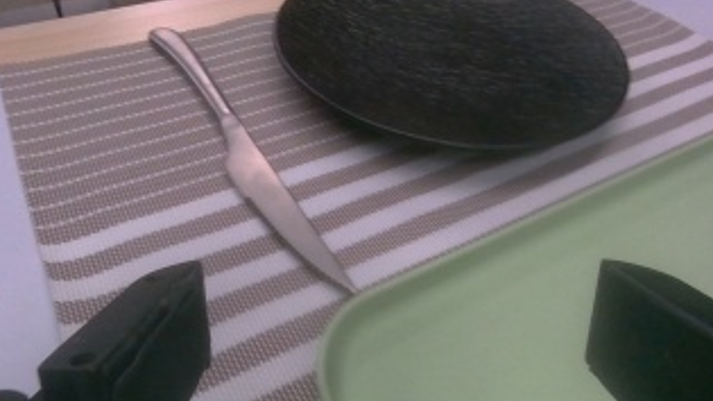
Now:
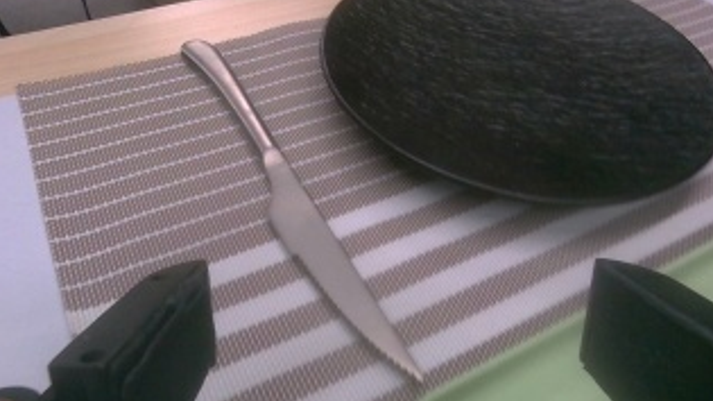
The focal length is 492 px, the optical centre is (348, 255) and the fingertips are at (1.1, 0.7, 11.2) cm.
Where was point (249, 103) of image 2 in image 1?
[210, 78]
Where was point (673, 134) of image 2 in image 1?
[585, 98]
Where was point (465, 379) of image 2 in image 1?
[390, 285]
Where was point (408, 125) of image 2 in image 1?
[352, 93]
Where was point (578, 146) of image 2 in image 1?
[502, 109]
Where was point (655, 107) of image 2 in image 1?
[571, 78]
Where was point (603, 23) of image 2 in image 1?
[529, 12]
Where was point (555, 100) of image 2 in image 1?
[484, 74]
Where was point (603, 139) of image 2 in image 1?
[524, 103]
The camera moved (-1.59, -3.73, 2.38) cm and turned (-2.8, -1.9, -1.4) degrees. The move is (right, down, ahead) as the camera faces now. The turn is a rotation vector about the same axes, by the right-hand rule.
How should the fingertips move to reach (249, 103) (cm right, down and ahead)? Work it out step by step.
Same point in image 1: (210, 78)
Lens distortion: small
With the camera's turn undone = (210, 78) rotated by (2.8, 1.9, 1.4) degrees = (230, 49)
Shift in y = 49 - 103 = -54 px
Pixels from centre = 49 - 255 = -206 px
Depth = (focal length * move down - pixels from centre * move ahead) / shift = (492 * (-3.73) - (-206) * 2.38) / (-54) = (-1835.16 - (-490.28)) / (-54) = -1344.88 / (-54) = 24.9 cm
Right of the camera = (x - centre x) * depth / focal length = (249 - 348) * 24.9 / 492 = -5.0 cm
Down from the camera = (y - centre y) * depth / focal length = (103 - 255) * 24.9 / 492 = -7.7 cm
Offset = (right, down, depth) - fingertips = (-5.0, -7.7, 24.9) - (1.1, 0.7, 11.2) = (-6.1, -8.4, 13.7) cm
If I closed now, would that point be between the fingertips? no
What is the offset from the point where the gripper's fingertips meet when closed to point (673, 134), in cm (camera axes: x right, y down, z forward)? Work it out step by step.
Same point in image 1: (585, 98)
Lens distortion: small
With the camera's turn undone = (585, 98) rotated by (2.8, 1.9, 1.4) degrees = (614, 74)
Shift in y = 74 - 134 = -60 px
Pixels from centre = 74 - 255 = -181 px
Depth = (focal length * move down - pixels from centre * move ahead) / shift = (492 * (-3.73) - (-181) * 2.38) / (-60) = (-1835.16 - (-430.78)) / (-60) = -1404.38 / (-60) = 23.4 cm
Right of the camera ~ 15.6 cm
Down from the camera ~ -5.8 cm
Offset = (right, down, depth) - fingertips = (15.6, -5.8, 23.4) - (1.1, 0.7, 11.2) = (14.5, -6.5, 12.2) cm
If I closed now, would that point be between the fingertips? no
